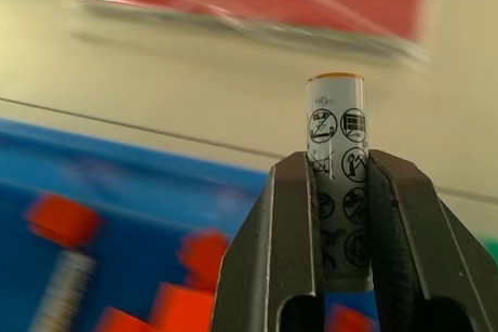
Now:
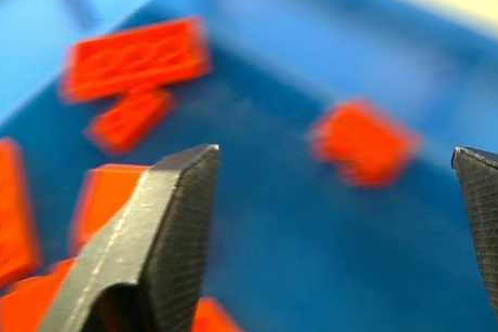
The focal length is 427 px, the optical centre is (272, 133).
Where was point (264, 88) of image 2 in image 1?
[23, 204]
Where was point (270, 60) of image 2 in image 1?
[25, 182]
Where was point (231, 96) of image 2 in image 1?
[2, 217]
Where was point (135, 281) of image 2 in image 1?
on the gripper
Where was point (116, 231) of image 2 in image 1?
on the gripper
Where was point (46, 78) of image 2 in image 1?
out of view
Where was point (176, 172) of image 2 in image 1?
on the gripper
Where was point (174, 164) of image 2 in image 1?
on the gripper
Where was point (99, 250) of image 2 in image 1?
on the gripper
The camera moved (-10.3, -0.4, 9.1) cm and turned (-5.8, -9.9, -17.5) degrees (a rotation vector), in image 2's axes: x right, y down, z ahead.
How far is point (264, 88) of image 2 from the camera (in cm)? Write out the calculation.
Same point in image 1: (23, 204)
Lens distortion: small
Corrected for the turn = (23, 204) rotated by (5.8, 9.9, 17.5) degrees = (111, 96)
Parallax in x = 111 - 264 = -153 px
Pixels from centre = 111 - 272 = -161 px
Depth = (focal length * move right - pixels from centre * move ahead) / parallax = (427 * (-10.3) - (-161) * 9.1) / (-153) = (-4398.1 - (-1465.1)) / (-153) = -2933 / (-153) = 19.2 cm
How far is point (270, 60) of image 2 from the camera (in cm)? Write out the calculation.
Same point in image 1: (25, 182)
Lens distortion: small
Corrected for the turn = (25, 182) rotated by (5.8, 9.9, 17.5) degrees = (117, 77)
Parallax in x = 117 - 270 = -153 px
Pixels from centre = 117 - 272 = -155 px
Depth = (focal length * move right - pixels from centre * move ahead) / parallax = (427 * (-10.3) - (-155) * 9.1) / (-153) = (-4398.1 - (-1410.5)) / (-153) = -2987.6 / (-153) = 19.5 cm
